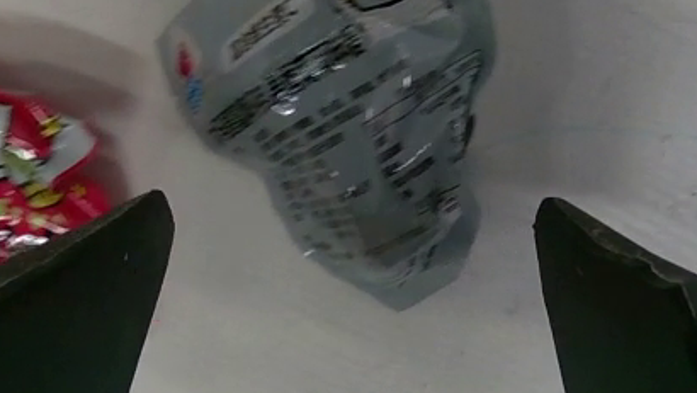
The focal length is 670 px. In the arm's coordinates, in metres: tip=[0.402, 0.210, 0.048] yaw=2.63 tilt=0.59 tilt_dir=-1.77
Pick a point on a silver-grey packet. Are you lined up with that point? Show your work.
Silver-grey packet: at (345, 104)
Spot straight below the gripper: (354, 208)
Error right in the picture ≈ -0.001 m
Error up in the picture ≈ 0.025 m
Picture right, in the arm's axes = (cos(yaw), sin(yaw)) = (cos(2.63), sin(2.63)) = (-0.872, 0.490)
Picture up, in the arm's axes = (-sin(yaw), cos(yaw)) = (-0.490, -0.872)
Move = error right × picture right + error up × picture up = -0.001 × (-0.872, 0.490) + 0.025 × (-0.490, -0.872) = (-0.011, -0.022) m
Target = tip + move = (0.402, 0.210) + (-0.011, -0.022) = (0.391, 0.188) m
Length of the move = √((-0.011)² + (-0.022)²) = 0.025 m
Lined up (within 0.02 m)? 0.025 ≥ 0.02, so no
